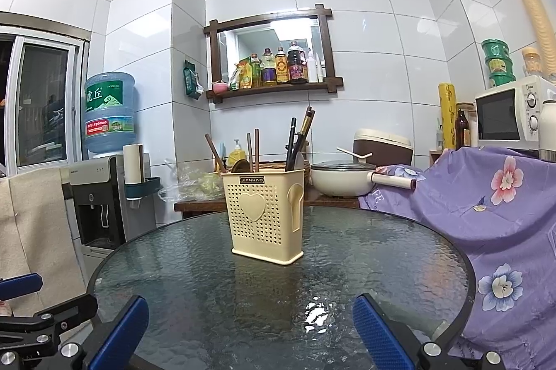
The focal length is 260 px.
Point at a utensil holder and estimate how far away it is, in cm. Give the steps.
Position in the image: (264, 202)
Edges: (262, 171), (266, 260)
Apparent size = √((266 − 262)² + (260 − 171)²) = 89 px
Actual size ≈ 15.6 cm
Distance = focal length × actual size / apparent size = 260 × 15.6 / 89 = 45.6 cm
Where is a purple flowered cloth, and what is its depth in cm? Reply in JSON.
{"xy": [467, 196], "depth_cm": 64.6}
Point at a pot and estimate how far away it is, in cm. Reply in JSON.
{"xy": [336, 178], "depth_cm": 92.1}
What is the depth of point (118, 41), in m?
1.057
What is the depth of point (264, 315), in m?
0.296
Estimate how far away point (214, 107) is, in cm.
142.9
